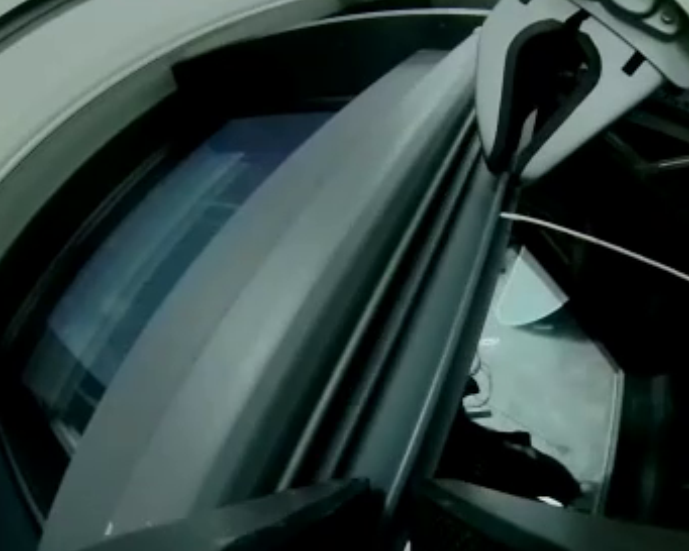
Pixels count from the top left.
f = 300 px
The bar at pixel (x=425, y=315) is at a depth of 4.7 in.
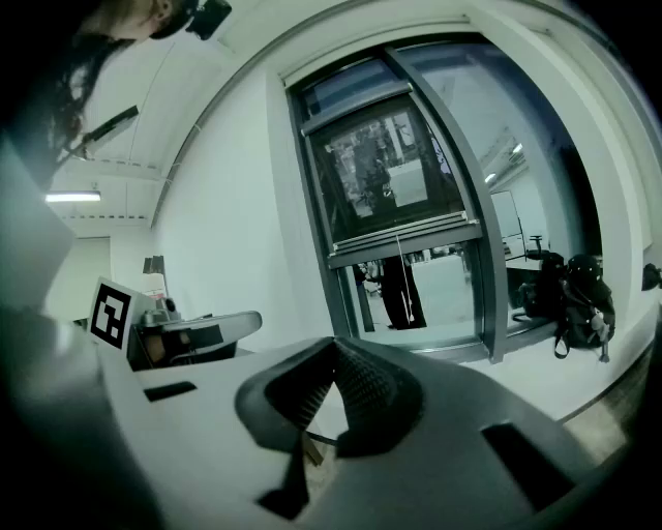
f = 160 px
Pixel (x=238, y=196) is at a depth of 27.0 in.
